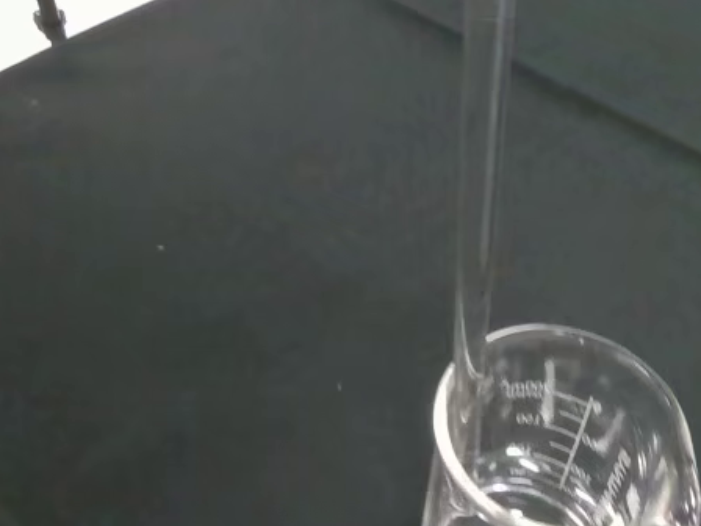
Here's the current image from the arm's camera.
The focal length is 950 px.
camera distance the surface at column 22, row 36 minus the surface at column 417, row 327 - 77.1 cm
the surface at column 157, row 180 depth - 46.0 cm
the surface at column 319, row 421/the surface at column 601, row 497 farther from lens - The surface at column 319, row 421
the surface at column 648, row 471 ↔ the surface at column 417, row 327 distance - 14.9 cm
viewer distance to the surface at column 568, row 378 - 27.9 cm
